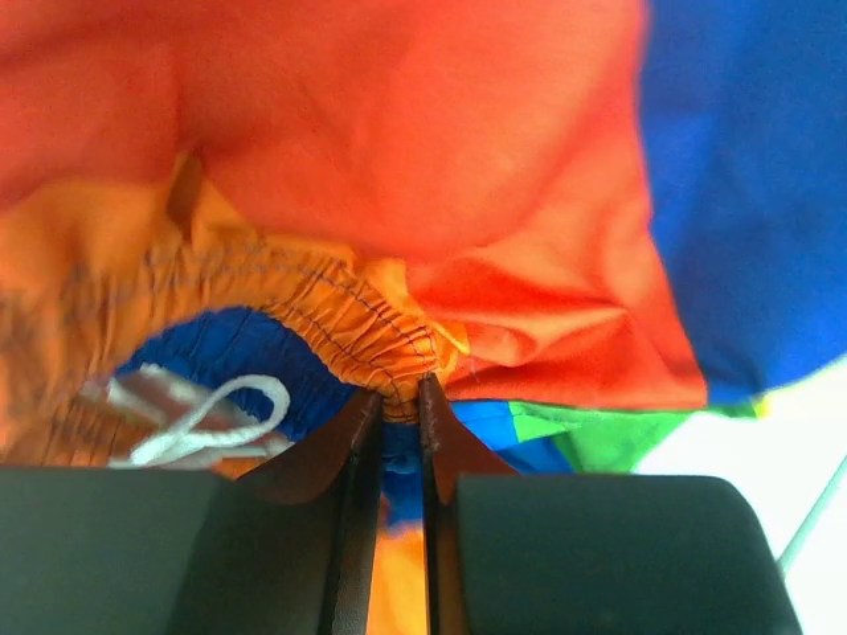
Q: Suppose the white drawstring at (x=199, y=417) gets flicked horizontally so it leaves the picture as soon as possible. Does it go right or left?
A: left
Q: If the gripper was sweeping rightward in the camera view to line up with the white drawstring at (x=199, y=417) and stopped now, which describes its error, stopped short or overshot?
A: overshot
